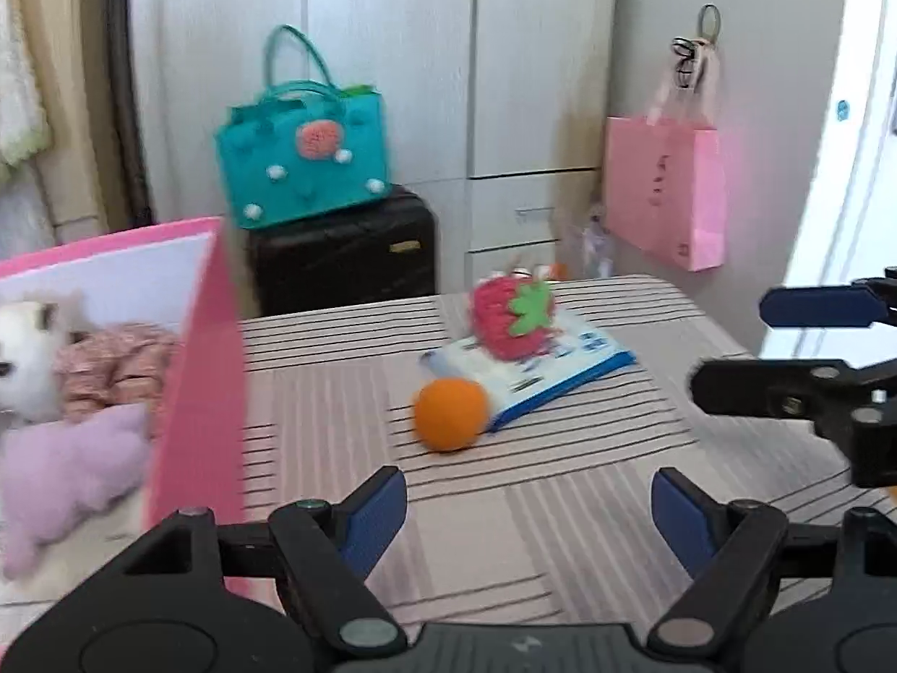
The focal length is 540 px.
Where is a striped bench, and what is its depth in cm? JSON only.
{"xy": [521, 506], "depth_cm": 27.4}
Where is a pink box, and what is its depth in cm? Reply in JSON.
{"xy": [196, 376], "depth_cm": 20.1}
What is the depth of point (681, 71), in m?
0.884
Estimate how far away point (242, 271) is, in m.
1.029
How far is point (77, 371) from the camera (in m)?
0.242
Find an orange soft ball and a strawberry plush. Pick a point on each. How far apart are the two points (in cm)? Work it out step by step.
Orange soft ball: at (450, 413), depth ~ 29.1 cm
Strawberry plush: at (512, 316), depth ~ 35.3 cm
Difference in the image plane ~ 6.5 cm
Depth difference = 35.3 - 29.1 = 6.2 cm
Straight-line distance = sqrt(difference in the image plane**2 + depth difference**2) = sqrt(6.5**2 + 6.2**2) = 9.0 cm
